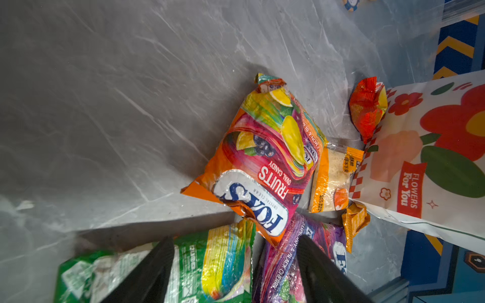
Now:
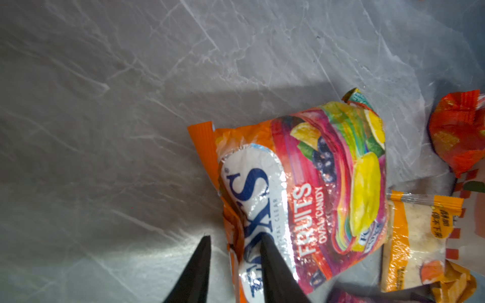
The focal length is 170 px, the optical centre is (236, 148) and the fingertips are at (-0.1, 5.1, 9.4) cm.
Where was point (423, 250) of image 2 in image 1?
[337, 180]
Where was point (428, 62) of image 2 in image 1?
[352, 57]
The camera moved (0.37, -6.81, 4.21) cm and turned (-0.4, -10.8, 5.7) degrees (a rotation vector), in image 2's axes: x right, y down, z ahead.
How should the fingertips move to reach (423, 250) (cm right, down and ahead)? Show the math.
Match in image 1: (337, 180)
Lens distortion: small
With the camera's turn undone = (337, 180) rotated by (0.4, 10.8, -5.7) degrees = (390, 170)
Parallax in y = 170 - 250 = -80 px
Pixels from centre = 170 - 148 = 22 px
Depth = (focal length × move down - pixels from centre × move ahead) / parallax = (170 × (-6.81) - 22 × 4.21) / (-80) = (-1157.7 - 92.62) / (-80) = -1250.32 / (-80) = 15.6 cm
Right of the camera ≈ 17.2 cm
Down from the camera ≈ 8.7 cm
Offset = (right, down, depth) - fingertips = (17.2, 8.7, 15.6) - (-0.1, 5.1, 9.4) = (17.3, 3.6, 6.2) cm
Between the fingers? no
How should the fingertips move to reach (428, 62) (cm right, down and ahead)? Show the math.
Match in image 1: (352, 57)
Lens distortion: small
With the camera's turn undone = (352, 57) rotated by (0.4, 10.8, -5.7) degrees = (395, 26)
Parallax in y = 26 - 62 = -36 px
Pixels from centre = 26 - 148 = -122 px
Depth = (focal length × move down - pixels from centre × move ahead) / parallax = (170 × (-6.81) - (-122) × 4.21) / (-36) = (-1157.7 - (-513.62)) / (-36) = -644.08 / (-36) = 17.9 cm
Right of the camera ≈ 20.3 cm
Down from the camera ≈ -8.5 cm
Offset = (right, down, depth) - fingertips = (20.3, -8.5, 17.9) - (-0.1, 5.1, 9.4) = (20.4, -13.6, 8.5) cm
Between the fingers? no
